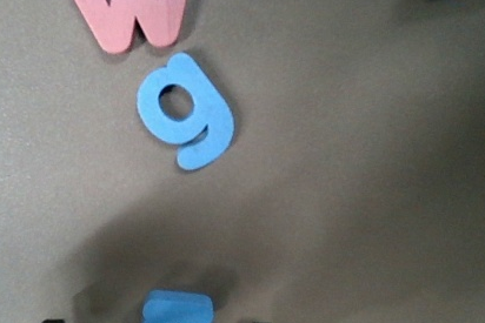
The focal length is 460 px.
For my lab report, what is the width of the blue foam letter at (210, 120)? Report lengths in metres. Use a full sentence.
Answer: From the image, the width of the blue foam letter at (210, 120) is estimated at 0.023 metres.
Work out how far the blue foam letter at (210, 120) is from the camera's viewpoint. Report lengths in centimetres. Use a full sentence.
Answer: Seen from the camera, the blue foam letter at (210, 120) lies at a depth of 13.7 centimetres.
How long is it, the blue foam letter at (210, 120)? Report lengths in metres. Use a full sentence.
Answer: The longest measurement of the blue foam letter at (210, 120) is around 0.032 metres.
